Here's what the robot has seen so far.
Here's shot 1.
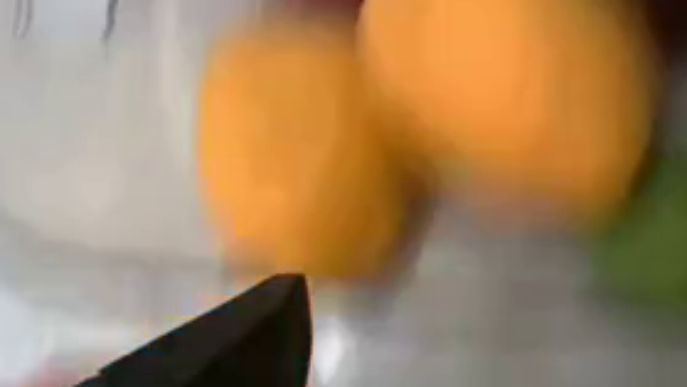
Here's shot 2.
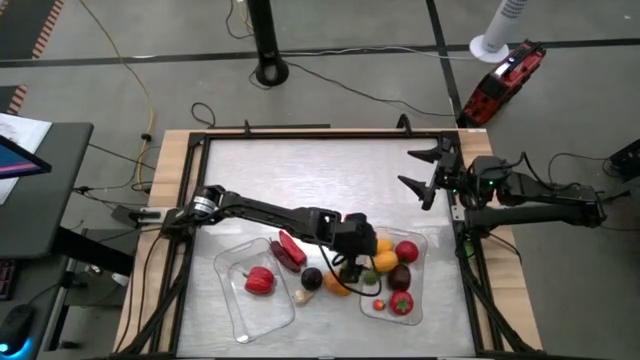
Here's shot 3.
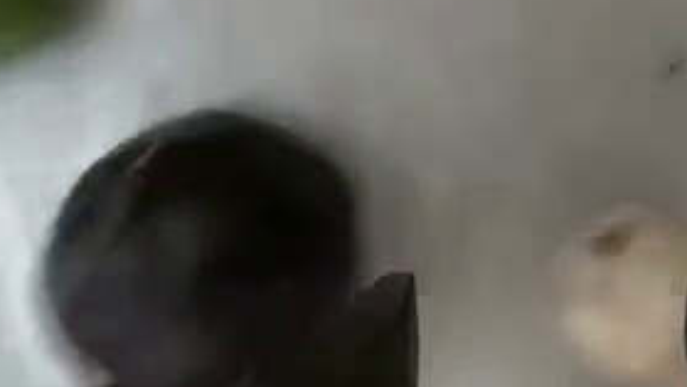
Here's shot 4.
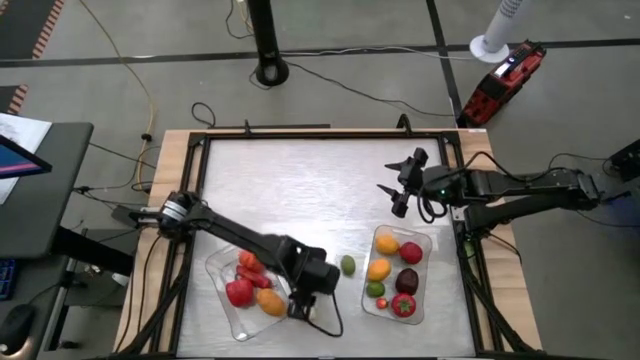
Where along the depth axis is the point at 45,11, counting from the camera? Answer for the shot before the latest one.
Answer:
Around 18.8 cm.
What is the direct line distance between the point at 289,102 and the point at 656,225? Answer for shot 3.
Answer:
approx 10.7 cm
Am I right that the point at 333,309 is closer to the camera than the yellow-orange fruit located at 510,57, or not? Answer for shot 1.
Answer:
no
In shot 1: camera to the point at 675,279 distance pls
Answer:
Its depth is about 17.8 cm.
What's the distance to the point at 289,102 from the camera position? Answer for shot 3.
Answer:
That's 21.4 cm.
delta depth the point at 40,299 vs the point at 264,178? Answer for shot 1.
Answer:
Depth difference is 5.7 cm.
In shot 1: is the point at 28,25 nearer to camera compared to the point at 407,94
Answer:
no
